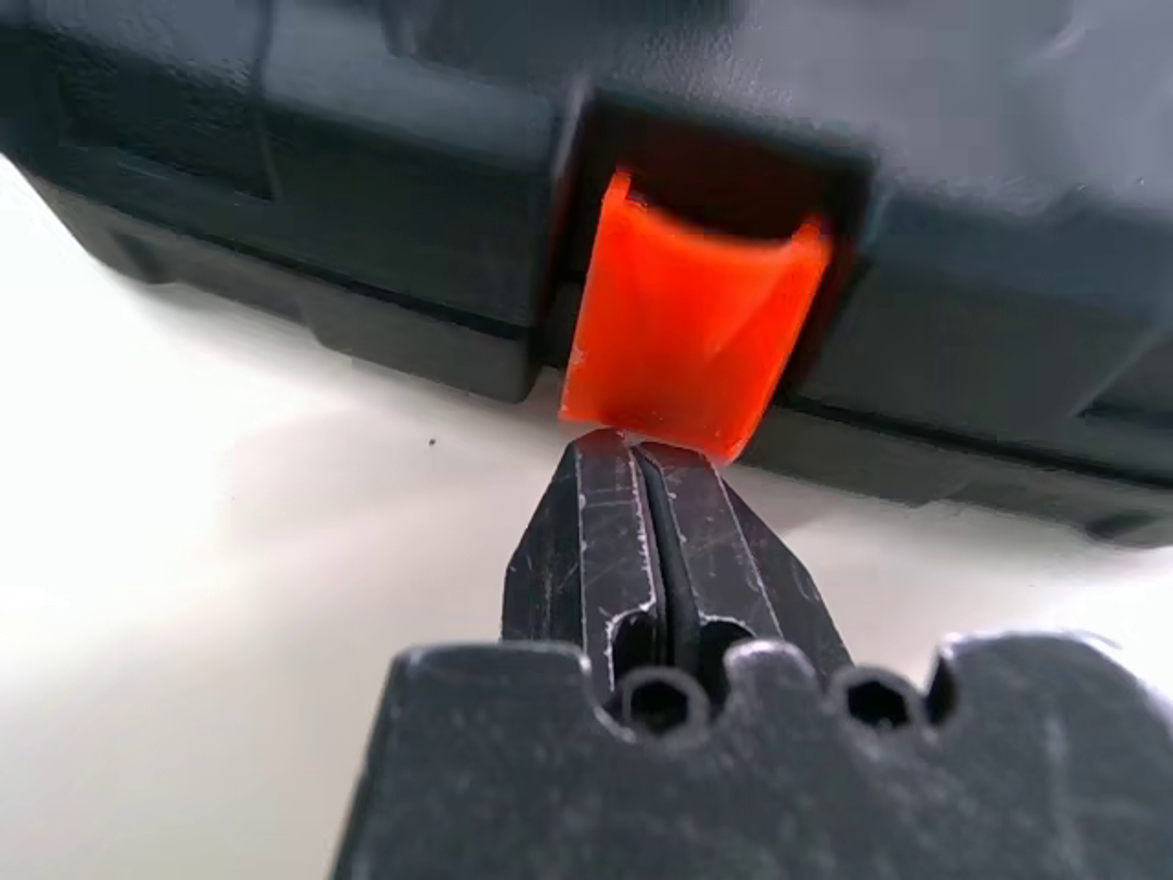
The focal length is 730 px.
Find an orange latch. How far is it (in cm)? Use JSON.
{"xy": [693, 312], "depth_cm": 8.2}
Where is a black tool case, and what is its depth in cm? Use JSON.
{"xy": [380, 193], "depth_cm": 9.0}
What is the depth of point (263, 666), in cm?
10.6
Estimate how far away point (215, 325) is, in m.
0.13
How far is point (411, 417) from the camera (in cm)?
12.6
